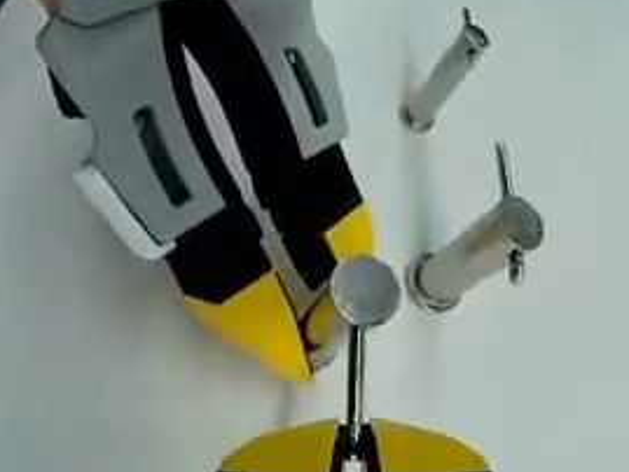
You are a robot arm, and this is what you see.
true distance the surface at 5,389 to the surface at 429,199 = 19.4 cm
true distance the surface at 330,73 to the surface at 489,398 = 14.5 cm
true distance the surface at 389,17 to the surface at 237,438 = 24.1 cm
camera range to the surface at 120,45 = 10.6 cm
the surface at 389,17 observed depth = 27.3 cm
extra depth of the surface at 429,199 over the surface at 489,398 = 3.2 cm
